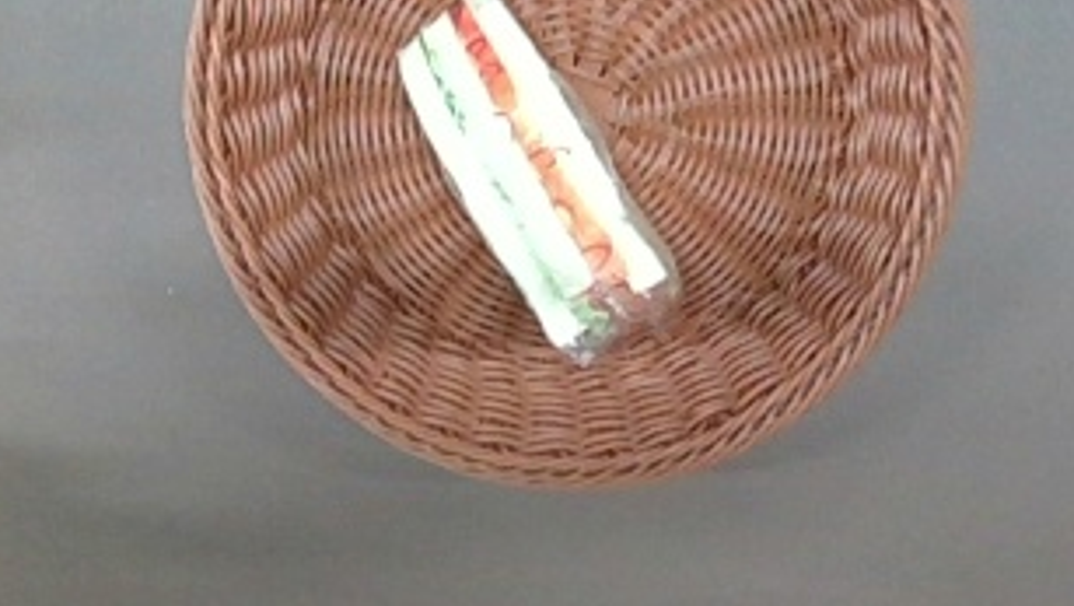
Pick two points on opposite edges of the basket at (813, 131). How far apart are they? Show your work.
Real span ≈ 29.1 cm
Opposite edges: (187, 84), (967, 84)
Span in pixels = 967 - 187 = 780 px
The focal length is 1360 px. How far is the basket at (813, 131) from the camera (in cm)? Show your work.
Depth = focal length * real span / span in pixels = 1360 * 29.1 / 780 = 50.7 cm
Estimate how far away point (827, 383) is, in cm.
54.3
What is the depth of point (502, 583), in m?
0.637
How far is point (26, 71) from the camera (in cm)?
55.8
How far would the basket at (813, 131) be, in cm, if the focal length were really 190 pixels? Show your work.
Depth = focal length * real span / span in pixels = 190 * 29.1 / 780 = 7.1 cm
